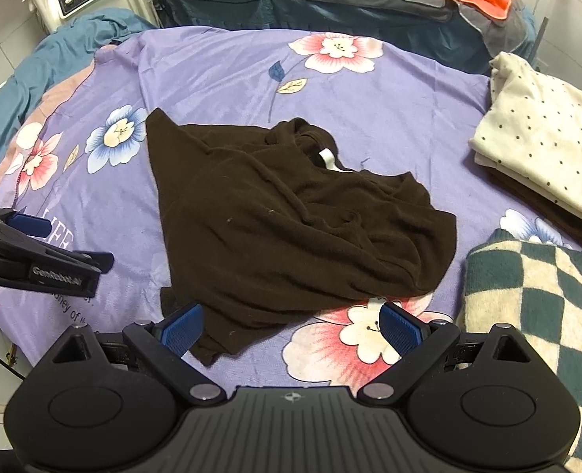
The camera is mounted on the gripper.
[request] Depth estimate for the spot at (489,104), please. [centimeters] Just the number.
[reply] 34.3
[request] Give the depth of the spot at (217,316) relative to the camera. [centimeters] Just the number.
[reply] 26.2
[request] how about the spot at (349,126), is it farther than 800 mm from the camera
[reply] Nope
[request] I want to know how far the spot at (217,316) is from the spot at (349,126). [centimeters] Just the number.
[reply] 27.1
